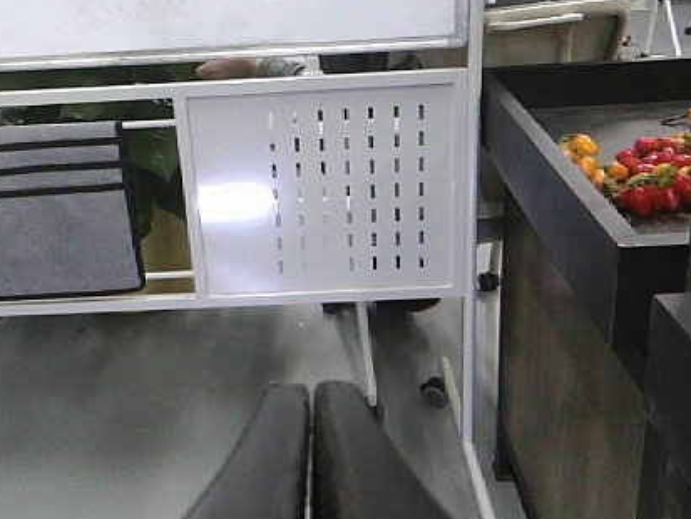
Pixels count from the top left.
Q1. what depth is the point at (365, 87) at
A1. The point at (365, 87) appears at a camera distance of 128.0 centimeters.

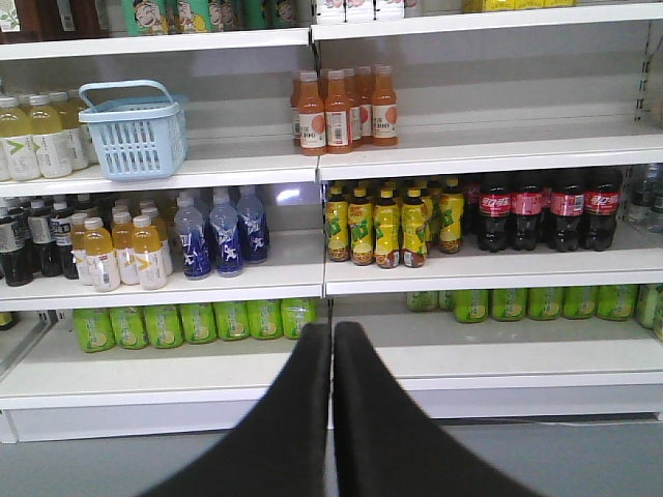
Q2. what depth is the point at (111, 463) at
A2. The point at (111, 463) appears at a camera distance of 131.6 centimeters.

